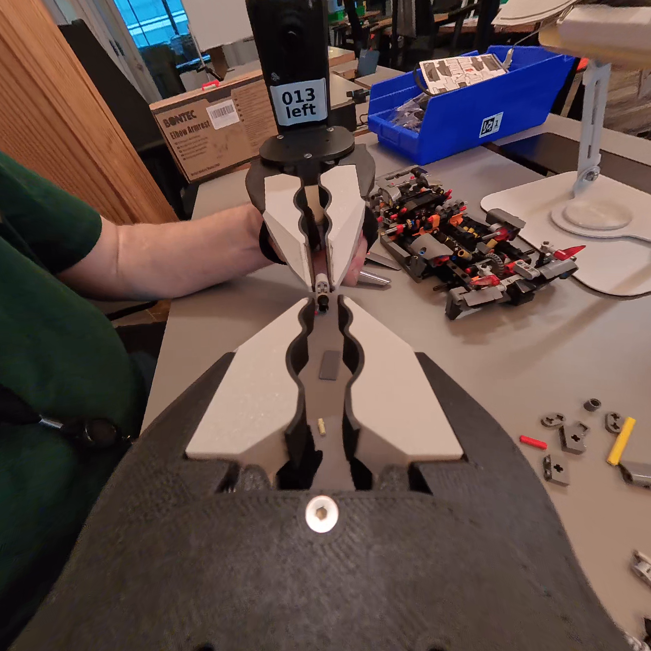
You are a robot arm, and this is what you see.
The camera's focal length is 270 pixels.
### distance from camera to pixel <330, 533>?
about 47 mm

### distance from camera to pixel <107, 469>?
about 243 mm

### distance from camera to pixel <314, 437>?
about 227 mm

